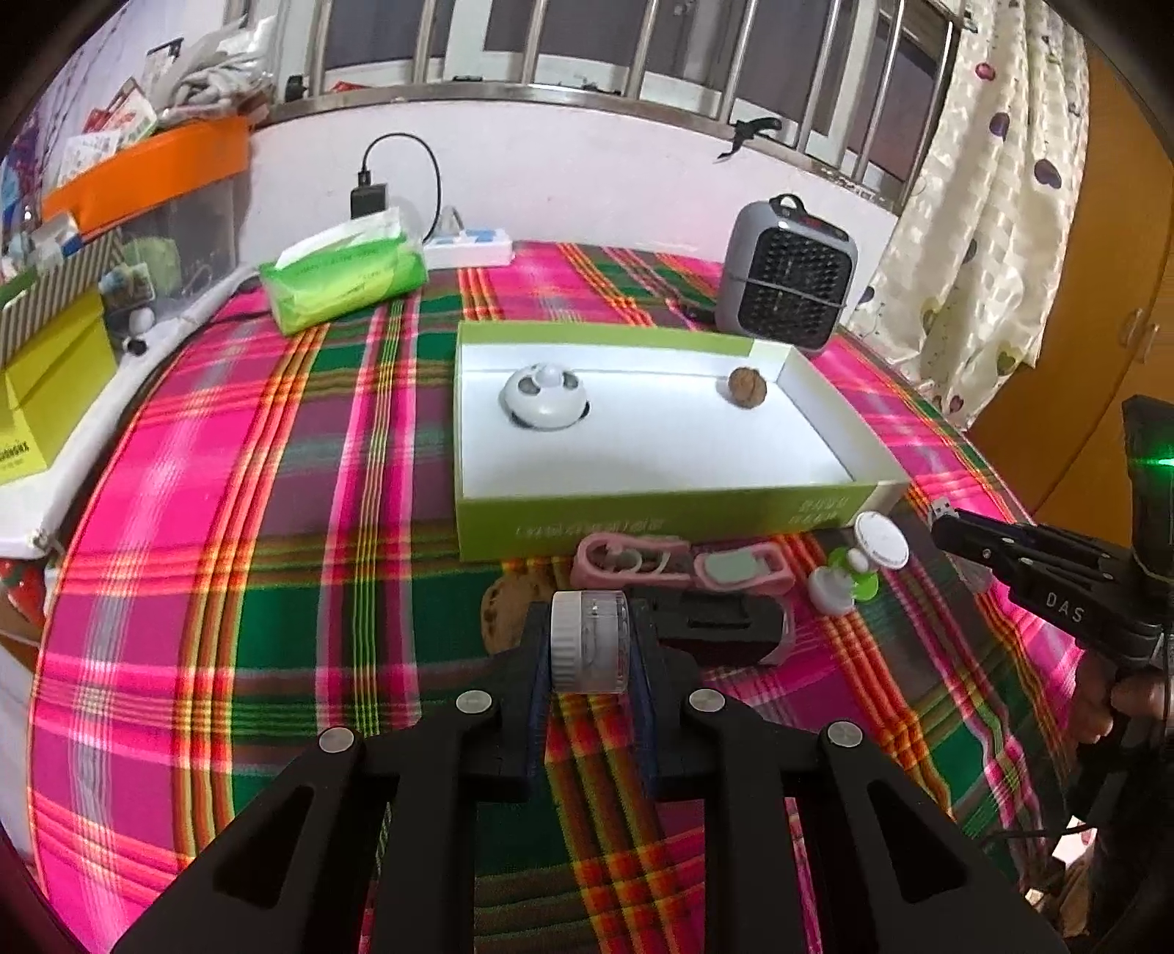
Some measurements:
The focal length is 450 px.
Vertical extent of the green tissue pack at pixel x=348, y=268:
6.1 cm.
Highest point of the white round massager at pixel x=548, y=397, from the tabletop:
2.4 cm.
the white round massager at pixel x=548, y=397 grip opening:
4.6 cm.
